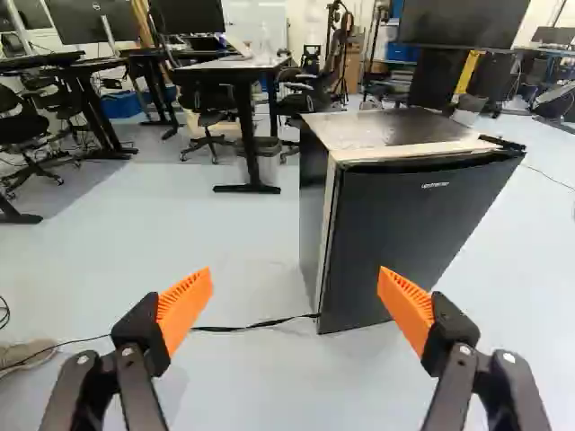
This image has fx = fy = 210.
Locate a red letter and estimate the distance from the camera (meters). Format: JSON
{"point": null, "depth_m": null}
Give a pixel on the dark fridge door, and its distance along the optical axis in meters. Format: JSON
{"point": [404, 242], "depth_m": 0.61}
